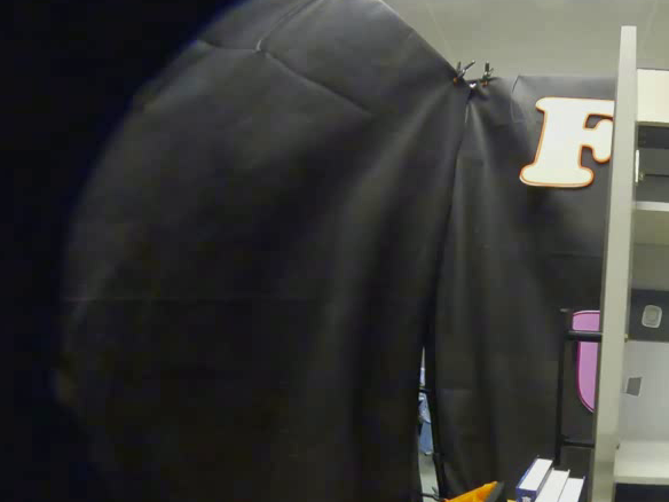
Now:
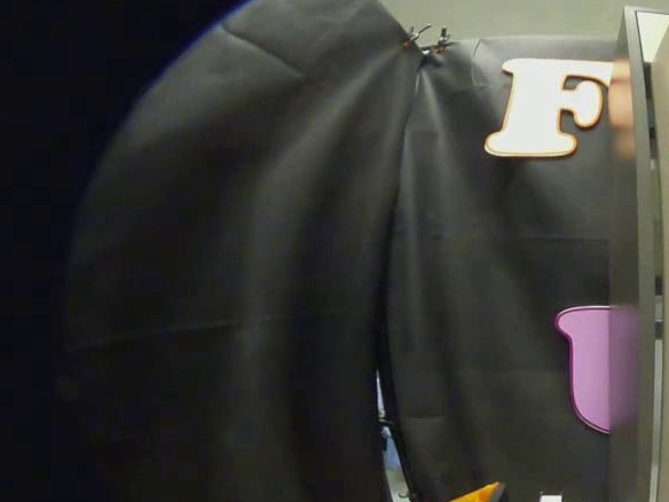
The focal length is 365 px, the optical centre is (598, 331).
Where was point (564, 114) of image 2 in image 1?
[584, 149]
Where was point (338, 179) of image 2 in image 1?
[402, 200]
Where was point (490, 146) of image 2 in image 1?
[524, 176]
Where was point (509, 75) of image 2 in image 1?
[541, 112]
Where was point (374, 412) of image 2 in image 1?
[417, 379]
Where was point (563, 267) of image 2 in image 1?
[577, 279]
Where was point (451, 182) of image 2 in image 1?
[493, 203]
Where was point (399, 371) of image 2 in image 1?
[440, 349]
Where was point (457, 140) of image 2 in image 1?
[498, 167]
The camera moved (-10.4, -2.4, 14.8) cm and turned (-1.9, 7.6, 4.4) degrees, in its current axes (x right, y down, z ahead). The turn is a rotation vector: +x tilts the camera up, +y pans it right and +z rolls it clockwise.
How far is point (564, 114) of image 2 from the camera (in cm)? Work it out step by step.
Same point in image 1: (584, 149)
Lens distortion: too large to triangulate
Depth ≈ 61.8 cm
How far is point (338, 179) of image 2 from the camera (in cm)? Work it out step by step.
Same point in image 1: (402, 200)
Lens distortion: too large to triangulate
Depth ≈ 40.6 cm
